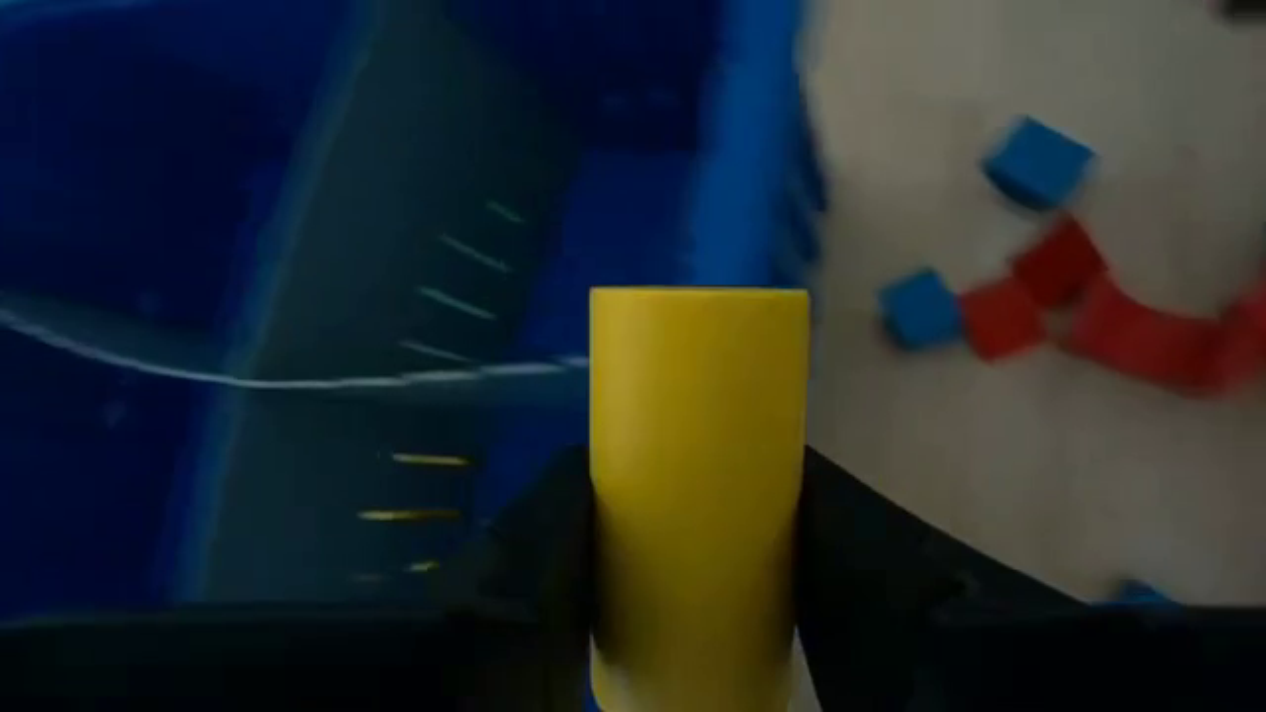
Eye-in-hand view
<question>Of the yellow cylinder @ (697,349) or the red block @ (999,309), which would a right-moving sweep hit last?</question>
<answer>the red block</answer>
<question>Tapping the red block @ (999,309) on its right side as the camera sees it: will that move the red block @ (999,309) away from the yellow cylinder @ (697,349)?</question>
<answer>no</answer>
<question>Is the sign of range_to(the red block @ (999,309)) minus range_to(the yellow cylinder @ (697,349)) positive or negative?</question>
<answer>positive</answer>
<question>Moving sideways at a steady speed, the blue block @ (1039,161) would exit the picture slowest by heading which way, right or left?</question>
<answer>left</answer>
